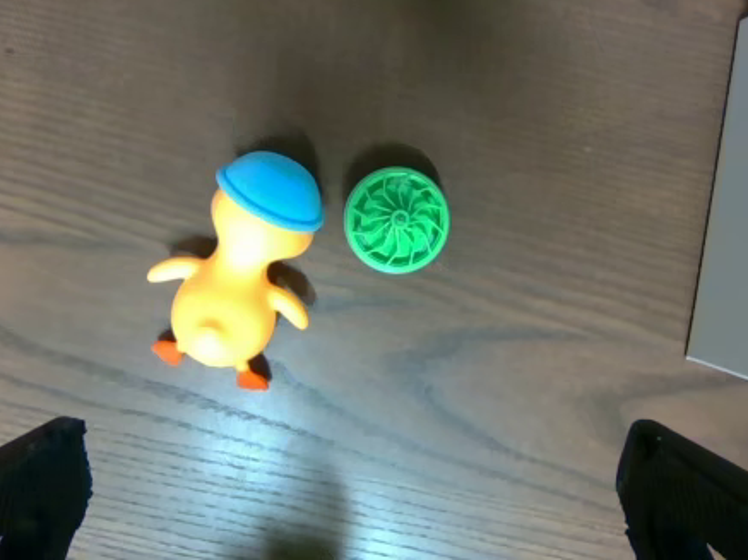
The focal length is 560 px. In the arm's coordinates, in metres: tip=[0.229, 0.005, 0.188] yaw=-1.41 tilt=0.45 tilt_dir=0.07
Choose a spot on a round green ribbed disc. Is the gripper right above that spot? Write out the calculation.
Round green ribbed disc: pixel (397, 208)
Where the gripper would land: (327, 314)
Gap right in the picture ≈ 0.032 m
Gap up in the picture ≈ 0.055 m
Picture right, in the arm's axes = (cos(yaw), sin(yaw)) = (cos(-1.41), sin(-1.41)) = (0.160, -0.987)
Picture up, in the arm's axes = (-sin(yaw), cos(yaw)) = (0.987, 0.160)
Move = gap right × picture right + gap up × picture up = 0.032 × (0.160, -0.987) + 0.055 × (0.987, 0.160) = (0.059, -0.023) m
Target = tip + move = (0.229, 0.005) + (0.059, -0.023) = (0.288, -0.018) m
Distance to move = √(0.059² + (-0.023)²) = 0.063 m
Lined up (within 0.02 m)? 0.063 ≥ 0.02, so no
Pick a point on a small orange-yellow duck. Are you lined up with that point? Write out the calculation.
Small orange-yellow duck: pixel (230, 303)
Where the gripper would land: (327, 314)
Gap right in the picture ≈ -0.045 m
Gap up in the picture ≈ 0.009 m
Picture right, in the arm's axes = (cos(yaw), sin(yaw)) = (cos(-1.41), sin(-1.41)) = (0.160, -0.987)
Picture up, in the arm's axes = (-sin(yaw), cos(yaw)) = (0.987, 0.160)
Move = gap right × picture right + gap up × picture up = -0.045 × (0.160, -0.987) + 0.009 × (0.987, 0.160) = (0.002, 0.046) m
Target = tip + move = (0.229, 0.005) + (0.002, 0.046) = (0.231, 0.051) m
Distance to move = √(0.002² + 0.046²) = 0.046 m
Lined up (within 0.02 m)? 0.046 ≥ 0.02, so no
